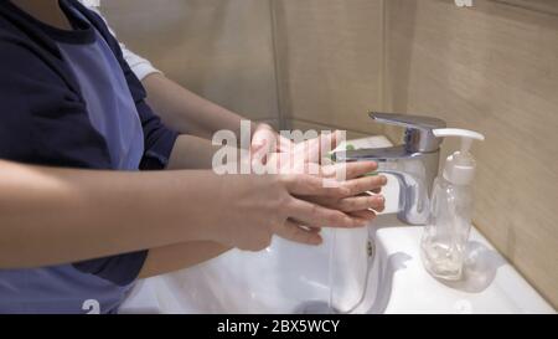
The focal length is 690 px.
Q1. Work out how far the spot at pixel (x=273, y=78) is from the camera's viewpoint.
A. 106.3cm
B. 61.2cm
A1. A.

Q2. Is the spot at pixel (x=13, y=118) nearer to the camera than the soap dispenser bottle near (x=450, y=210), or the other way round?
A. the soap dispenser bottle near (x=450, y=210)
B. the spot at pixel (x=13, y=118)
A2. B.

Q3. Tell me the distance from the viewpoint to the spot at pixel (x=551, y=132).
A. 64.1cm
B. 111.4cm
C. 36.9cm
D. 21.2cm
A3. A.

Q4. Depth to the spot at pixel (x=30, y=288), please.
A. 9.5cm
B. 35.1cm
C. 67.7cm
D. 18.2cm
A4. C.

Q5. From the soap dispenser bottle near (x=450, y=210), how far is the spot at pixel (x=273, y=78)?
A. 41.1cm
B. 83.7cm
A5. A.

